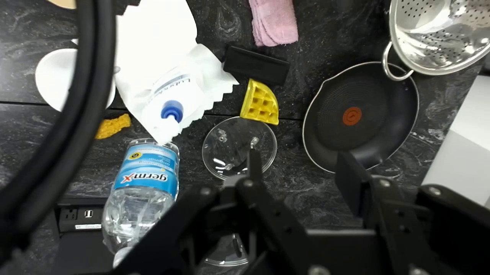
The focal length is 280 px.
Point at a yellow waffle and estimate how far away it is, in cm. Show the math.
Pixel: (260, 102)
Opposite edges: (258, 120), (267, 85)
Size in the image = sqrt((267 - 258)**2 + (120 - 85)**2) = 36 px
Physical size ~ 7.3 cm
Distance = focal length * physical size / size in the image = 280 * 7.3 / 36 = 56.8 cm
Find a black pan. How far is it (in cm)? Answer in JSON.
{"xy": [344, 99], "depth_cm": 62.4}
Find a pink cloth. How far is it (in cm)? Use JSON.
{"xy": [273, 20], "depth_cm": 50.0}
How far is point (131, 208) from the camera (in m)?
0.44
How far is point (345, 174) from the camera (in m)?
0.15
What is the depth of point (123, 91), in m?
0.53
